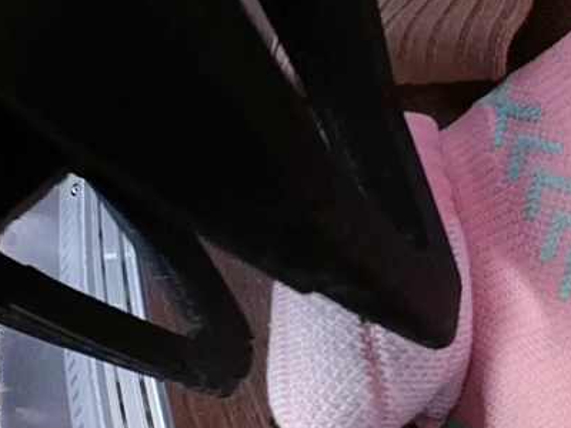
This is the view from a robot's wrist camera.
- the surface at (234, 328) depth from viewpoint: 10.2 cm
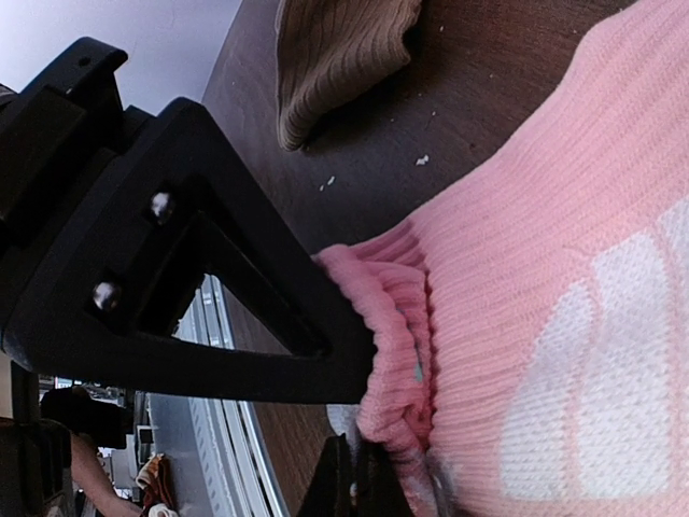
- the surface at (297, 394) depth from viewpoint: 7.8 cm
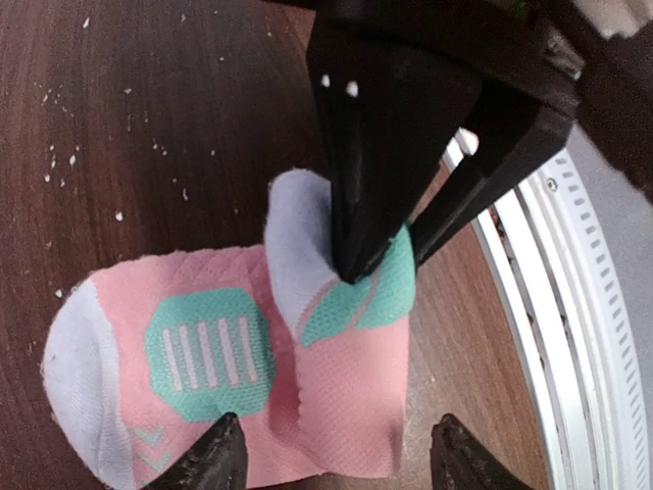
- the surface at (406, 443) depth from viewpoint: 13.5 cm
